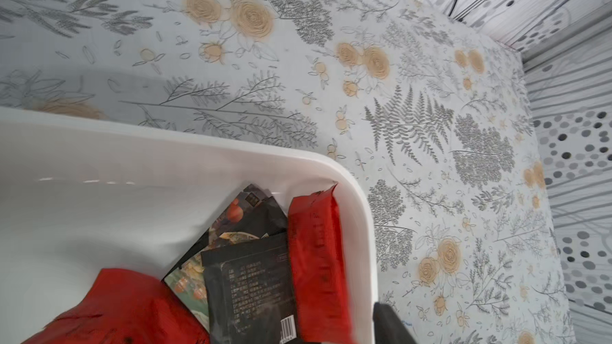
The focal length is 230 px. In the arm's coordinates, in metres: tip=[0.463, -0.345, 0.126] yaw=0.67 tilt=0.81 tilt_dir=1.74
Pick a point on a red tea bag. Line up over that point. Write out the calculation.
Red tea bag: at (315, 227)
Where the gripper would land: (269, 281)
Gap right in the image ≈ 0.027 m
Gap up in the image ≈ 0.036 m
Image right, in the arm's axes = (cos(yaw), sin(yaw)) = (cos(0.67), sin(0.67)) = (0.784, 0.621)
Image up, in the arm's axes = (-sin(yaw), cos(yaw)) = (-0.621, 0.784)
Move = gap right · image right + gap up · image up = 0.027 · (0.784, 0.621) + 0.036 · (-0.621, 0.784) = (-0.001, 0.045) m
Goal = tip + move = (0.463, -0.345) + (-0.001, 0.045) = (0.462, -0.300) m
Length of the move = √((-0.001)² + 0.045²) = 0.045 m
Lined up to begin with (within 0.02 m)? 0.045 ≥ 0.02, so no
